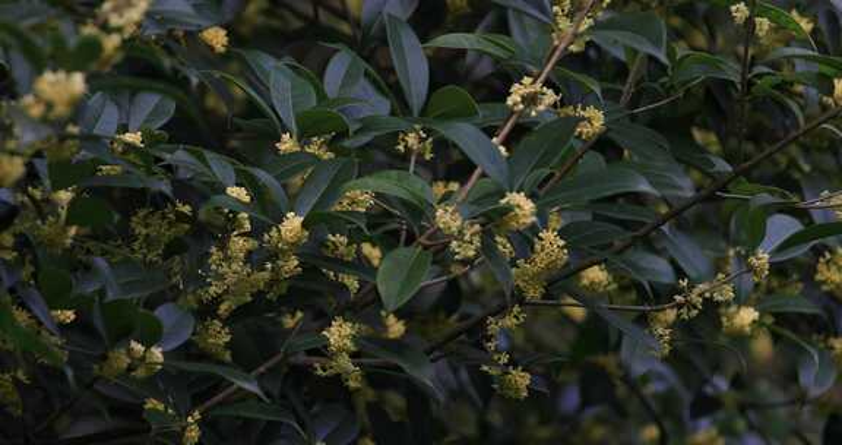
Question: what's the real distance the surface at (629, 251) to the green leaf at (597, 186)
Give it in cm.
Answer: 23 centimeters.

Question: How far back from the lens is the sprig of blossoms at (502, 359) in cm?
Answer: 167 centimeters.

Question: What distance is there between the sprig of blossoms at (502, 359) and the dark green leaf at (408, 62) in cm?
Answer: 27 centimeters.

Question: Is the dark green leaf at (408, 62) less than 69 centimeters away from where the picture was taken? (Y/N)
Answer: N.

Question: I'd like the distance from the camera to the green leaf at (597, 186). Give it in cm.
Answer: 150 centimeters.

